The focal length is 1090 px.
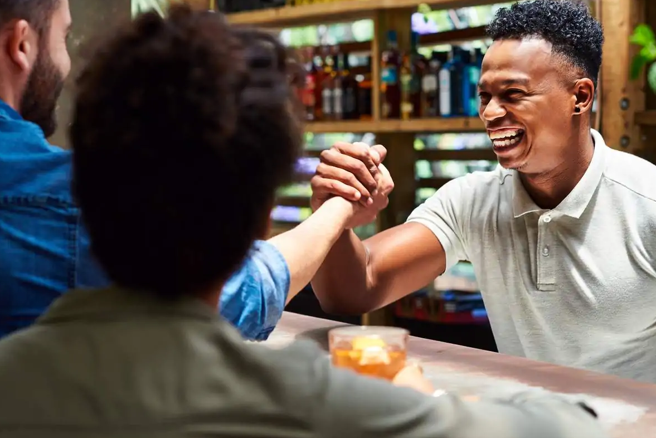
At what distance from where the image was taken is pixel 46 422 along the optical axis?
90 centimetres

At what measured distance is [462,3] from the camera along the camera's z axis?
160 inches

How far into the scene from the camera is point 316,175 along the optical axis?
201 centimetres

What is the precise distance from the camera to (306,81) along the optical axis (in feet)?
3.75

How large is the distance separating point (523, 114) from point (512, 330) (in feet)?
1.47

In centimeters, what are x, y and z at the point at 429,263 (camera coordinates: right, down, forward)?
(23, 10, 243)

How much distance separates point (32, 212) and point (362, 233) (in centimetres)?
358

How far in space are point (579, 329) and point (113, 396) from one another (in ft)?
4.69

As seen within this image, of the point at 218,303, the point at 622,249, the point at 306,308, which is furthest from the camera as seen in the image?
the point at 306,308

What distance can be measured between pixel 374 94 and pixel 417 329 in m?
0.95

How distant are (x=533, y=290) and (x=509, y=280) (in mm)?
64

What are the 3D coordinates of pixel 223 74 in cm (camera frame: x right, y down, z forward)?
(-9, -12, 94)

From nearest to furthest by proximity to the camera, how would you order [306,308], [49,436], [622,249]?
1. [49,436]
2. [622,249]
3. [306,308]

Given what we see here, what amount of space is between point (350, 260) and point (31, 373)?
4.48 ft

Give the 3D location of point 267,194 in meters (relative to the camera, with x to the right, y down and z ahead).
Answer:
(-0.06, -0.02, 0.99)

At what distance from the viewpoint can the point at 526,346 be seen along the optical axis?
2.23 metres

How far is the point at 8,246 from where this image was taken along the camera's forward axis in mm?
1168

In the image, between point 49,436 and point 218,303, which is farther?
point 218,303

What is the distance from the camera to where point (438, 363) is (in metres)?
1.65

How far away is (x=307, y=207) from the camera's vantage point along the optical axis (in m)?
5.34

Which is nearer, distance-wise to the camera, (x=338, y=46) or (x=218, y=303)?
(x=218, y=303)

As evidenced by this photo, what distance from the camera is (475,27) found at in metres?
4.41

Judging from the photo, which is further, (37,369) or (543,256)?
(543,256)
